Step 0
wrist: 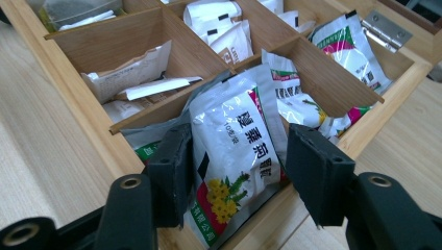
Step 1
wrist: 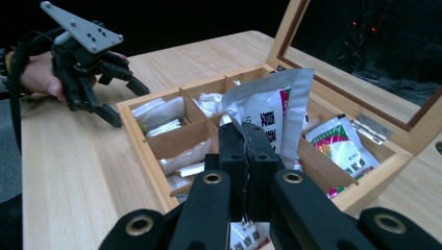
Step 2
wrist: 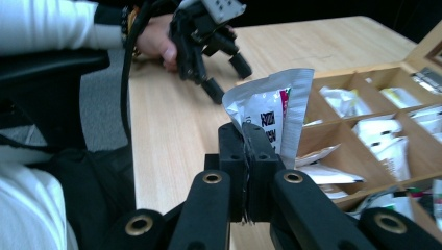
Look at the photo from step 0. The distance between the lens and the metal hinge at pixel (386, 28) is 18.9 centimetres.
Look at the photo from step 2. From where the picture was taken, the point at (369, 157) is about 18.8 centimetres away.
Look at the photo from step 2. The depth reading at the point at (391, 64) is 28.8 centimetres.
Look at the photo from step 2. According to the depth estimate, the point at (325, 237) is 4.8 centimetres from the camera.
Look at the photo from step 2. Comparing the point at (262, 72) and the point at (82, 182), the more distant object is the point at (262, 72).
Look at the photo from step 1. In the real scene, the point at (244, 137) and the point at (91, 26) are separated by 30.2 centimetres, point to point.
